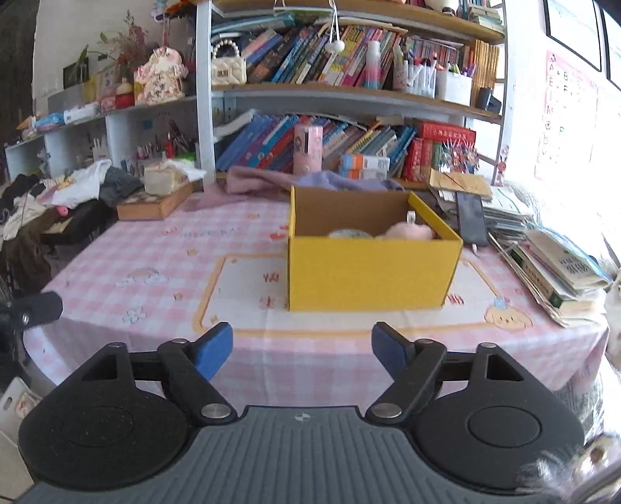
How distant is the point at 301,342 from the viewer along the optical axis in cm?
35.5

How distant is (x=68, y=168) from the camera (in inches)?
38.07

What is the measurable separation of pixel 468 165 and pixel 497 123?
0.613 ft

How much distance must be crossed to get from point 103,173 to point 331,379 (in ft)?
2.857

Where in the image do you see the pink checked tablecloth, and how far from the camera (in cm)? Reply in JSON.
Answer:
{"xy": [155, 248], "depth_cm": 54.6}

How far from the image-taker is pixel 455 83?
639 millimetres

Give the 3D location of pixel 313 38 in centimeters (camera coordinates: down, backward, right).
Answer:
(-65.4, -68.1, 3.8)

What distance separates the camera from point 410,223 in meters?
0.415

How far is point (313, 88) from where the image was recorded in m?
0.720

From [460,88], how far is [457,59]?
16.0 cm

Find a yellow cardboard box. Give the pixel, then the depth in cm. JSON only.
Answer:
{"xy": [370, 267], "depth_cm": 36.4}

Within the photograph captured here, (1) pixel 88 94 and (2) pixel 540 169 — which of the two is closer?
(1) pixel 88 94

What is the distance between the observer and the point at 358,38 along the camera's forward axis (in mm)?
668

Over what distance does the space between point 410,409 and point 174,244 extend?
22.99 inches

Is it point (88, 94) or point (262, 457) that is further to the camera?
point (88, 94)

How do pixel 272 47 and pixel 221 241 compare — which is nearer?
pixel 221 241

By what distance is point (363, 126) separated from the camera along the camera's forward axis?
83.7cm

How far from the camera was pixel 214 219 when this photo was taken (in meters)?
0.671

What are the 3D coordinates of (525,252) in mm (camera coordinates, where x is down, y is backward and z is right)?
(-13, -491, 488)
